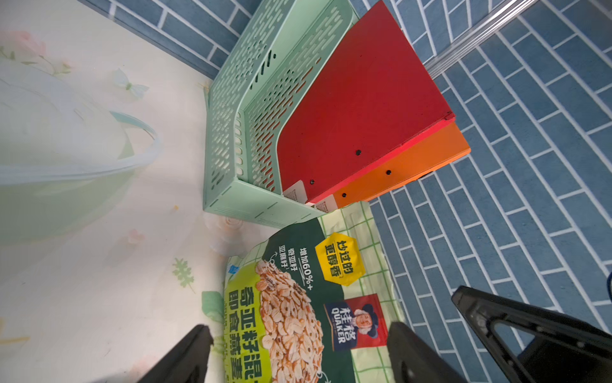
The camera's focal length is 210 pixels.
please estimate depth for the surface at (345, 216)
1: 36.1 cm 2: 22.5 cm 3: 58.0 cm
2
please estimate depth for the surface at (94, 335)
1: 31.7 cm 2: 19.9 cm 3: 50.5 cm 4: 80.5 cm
2
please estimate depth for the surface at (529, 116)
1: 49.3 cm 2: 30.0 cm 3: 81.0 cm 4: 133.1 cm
1
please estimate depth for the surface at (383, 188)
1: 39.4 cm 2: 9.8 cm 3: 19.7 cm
1
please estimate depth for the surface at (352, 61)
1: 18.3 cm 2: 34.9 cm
2
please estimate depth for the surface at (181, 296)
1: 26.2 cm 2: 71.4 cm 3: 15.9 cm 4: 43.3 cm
1
